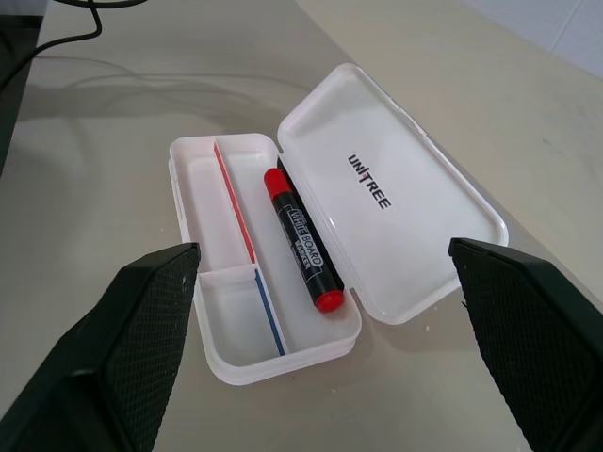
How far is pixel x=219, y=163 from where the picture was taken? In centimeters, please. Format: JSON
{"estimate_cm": 30.0}
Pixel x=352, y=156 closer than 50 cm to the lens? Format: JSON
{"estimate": true}
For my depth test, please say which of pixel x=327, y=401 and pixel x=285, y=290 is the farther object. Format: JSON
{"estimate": "pixel x=285, y=290"}
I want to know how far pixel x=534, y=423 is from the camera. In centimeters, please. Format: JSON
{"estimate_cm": 6.6}
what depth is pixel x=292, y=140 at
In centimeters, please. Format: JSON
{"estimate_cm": 30.5}
